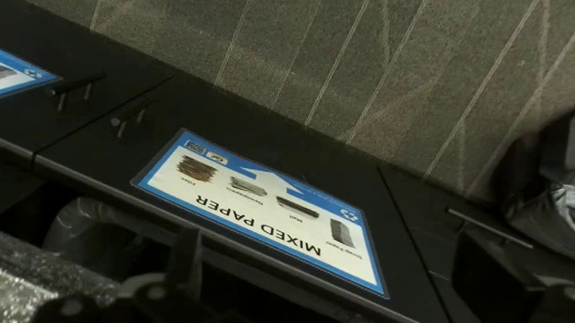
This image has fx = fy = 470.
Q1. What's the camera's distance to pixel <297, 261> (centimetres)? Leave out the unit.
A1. 47.4

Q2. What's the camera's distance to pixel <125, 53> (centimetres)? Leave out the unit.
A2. 94.2

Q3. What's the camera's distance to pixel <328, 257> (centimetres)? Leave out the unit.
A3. 51.1

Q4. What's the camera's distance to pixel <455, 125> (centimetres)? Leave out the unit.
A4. 110.8

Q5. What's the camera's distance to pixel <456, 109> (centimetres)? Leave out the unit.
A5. 109.7

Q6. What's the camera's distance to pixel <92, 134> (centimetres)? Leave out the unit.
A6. 52.5

